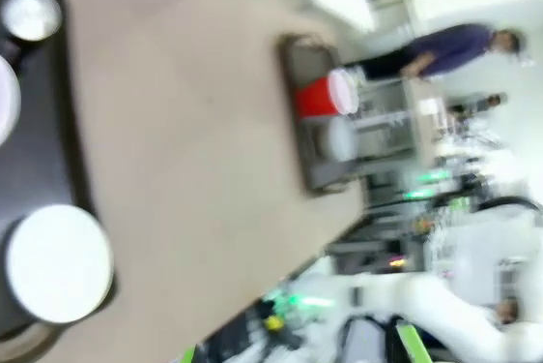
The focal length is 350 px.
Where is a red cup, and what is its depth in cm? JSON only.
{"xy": [329, 95], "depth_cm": 72.8}
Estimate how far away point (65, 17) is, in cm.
31.6
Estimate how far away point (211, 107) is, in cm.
55.6
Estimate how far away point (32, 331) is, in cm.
28.6
